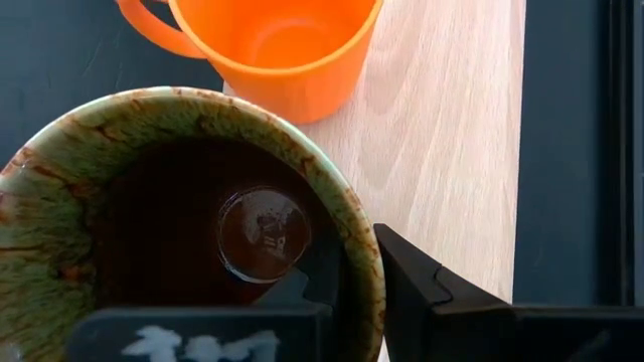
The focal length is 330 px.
(1) Does the surface at (94, 87) fall at a range of less than 100 mm from the camera? Reply YES or NO.
Solution: NO
(2) How much distance separates the camera from the surface at (560, 70), in mm?
Solution: About 248 mm from the camera.
(3) Work out how far the surface at (316, 130) is from the camera's viewpoint. (in mm)
Solution: The surface at (316, 130) sits about 229 mm away.
(4) Is it the case that the surface at (83, 254) is closer to the camera than the surface at (5, 300)? Reply YES or NO.
Solution: NO
(5) What's the depth to the surface at (34, 102), in mm?
Solution: Approximately 245 mm.
